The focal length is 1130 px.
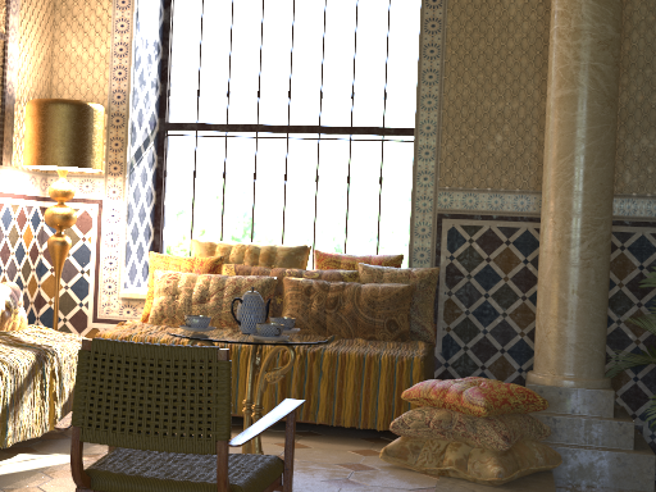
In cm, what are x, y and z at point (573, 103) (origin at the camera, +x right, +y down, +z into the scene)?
(200, -117, 955)

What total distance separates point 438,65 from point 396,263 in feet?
6.13

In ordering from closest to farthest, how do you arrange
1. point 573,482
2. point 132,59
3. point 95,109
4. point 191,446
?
point 191,446
point 573,482
point 95,109
point 132,59

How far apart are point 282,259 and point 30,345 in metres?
3.00

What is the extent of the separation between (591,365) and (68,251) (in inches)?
186

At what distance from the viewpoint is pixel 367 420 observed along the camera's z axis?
939 centimetres

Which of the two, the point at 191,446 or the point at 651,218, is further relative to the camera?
the point at 651,218

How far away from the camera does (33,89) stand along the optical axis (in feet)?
35.7

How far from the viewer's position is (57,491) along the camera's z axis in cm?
693

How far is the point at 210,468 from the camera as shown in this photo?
189 inches

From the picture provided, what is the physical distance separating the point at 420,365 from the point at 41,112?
406cm

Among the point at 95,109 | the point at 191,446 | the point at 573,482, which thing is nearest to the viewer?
the point at 191,446

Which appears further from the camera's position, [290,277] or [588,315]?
[290,277]

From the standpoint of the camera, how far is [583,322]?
9.53 meters

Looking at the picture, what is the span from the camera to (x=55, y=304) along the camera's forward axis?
10.4 metres

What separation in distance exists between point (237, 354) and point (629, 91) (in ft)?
13.8

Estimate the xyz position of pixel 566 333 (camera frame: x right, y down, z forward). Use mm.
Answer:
(1946, 719, 9543)

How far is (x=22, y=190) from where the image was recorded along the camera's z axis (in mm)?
10708

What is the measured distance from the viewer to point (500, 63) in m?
10.6

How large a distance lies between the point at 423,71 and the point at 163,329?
3.39 metres

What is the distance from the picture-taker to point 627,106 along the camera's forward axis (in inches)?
409

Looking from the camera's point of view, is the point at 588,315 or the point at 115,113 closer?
the point at 588,315

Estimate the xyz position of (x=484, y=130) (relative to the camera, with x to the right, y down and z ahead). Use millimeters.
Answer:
(1426, -1063, 10570)
